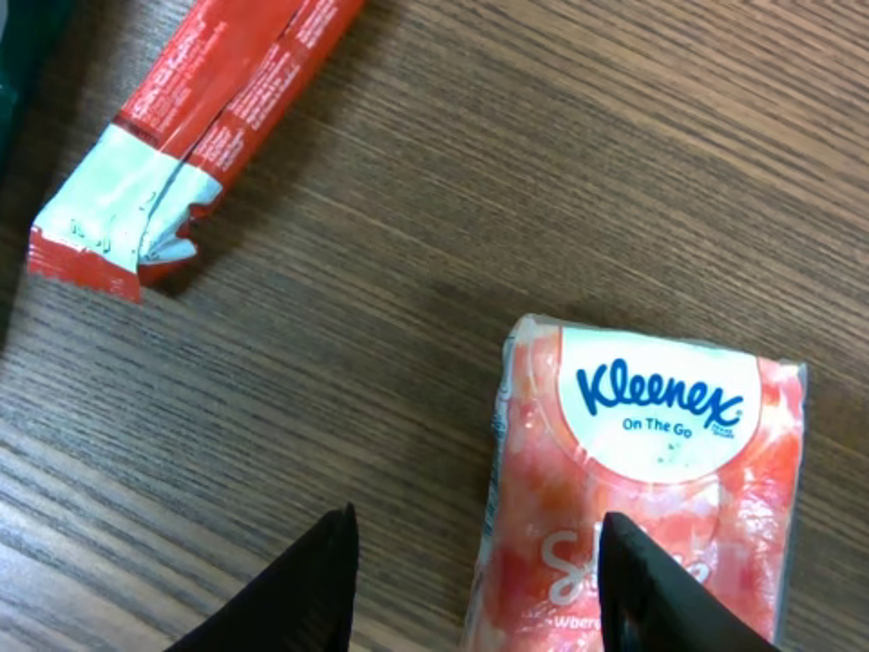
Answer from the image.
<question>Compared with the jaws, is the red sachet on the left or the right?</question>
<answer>Pretty sure it's left.</answer>
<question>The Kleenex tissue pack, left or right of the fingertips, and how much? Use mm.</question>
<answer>31 mm to the right, approximately.</answer>
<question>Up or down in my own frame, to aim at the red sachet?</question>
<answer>Up from the camera's view.</answer>
